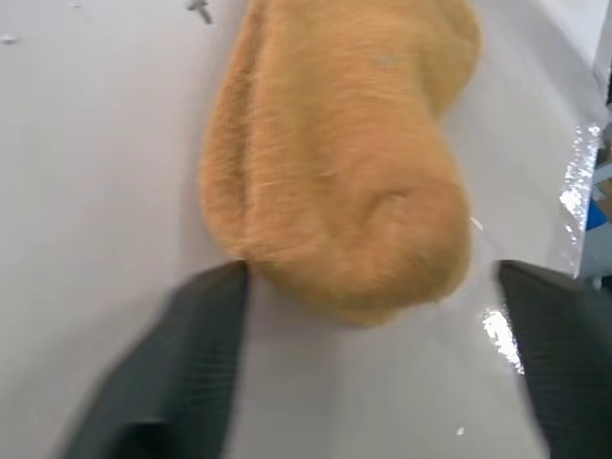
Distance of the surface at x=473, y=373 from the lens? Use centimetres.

It's 13.9 cm away.

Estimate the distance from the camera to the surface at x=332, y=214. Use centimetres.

Somewhere near 10.0 cm.

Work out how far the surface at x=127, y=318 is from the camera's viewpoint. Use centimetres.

Roughly 9.1 cm from the viewpoint.

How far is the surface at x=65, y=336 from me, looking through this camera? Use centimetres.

Approximately 8.4 cm.

